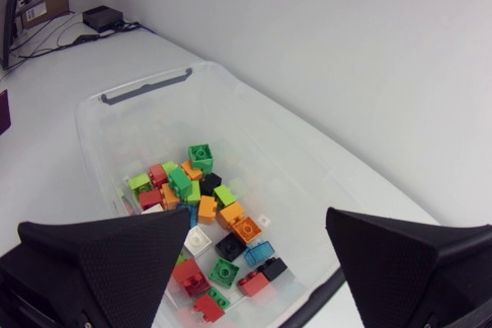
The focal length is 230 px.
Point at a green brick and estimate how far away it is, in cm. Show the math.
Position in the image: (199, 151)
Edge pixels: (197, 145), (205, 174)
Size in pixels = sqrt((205 - 197)^2 + (174 - 145)^2) = 30 px
True size ≈ 4.7 cm
Distance = focal length * true size / size in pixels = 230 * 4.7 / 30 = 36.0 cm
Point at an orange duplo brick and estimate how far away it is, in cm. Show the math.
Position in the image: (208, 201)
Edge pixels: (207, 196), (207, 223)
Size in pixels = 223 - 196 = 27 px
True size ≈ 3.7 cm
Distance = focal length * true size / size in pixels = 230 * 3.7 / 27 = 31.5 cm
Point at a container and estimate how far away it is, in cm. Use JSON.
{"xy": [185, 106], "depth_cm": 30.4}
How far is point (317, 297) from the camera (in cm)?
12.7
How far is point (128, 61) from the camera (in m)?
0.539
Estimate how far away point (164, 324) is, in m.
0.099
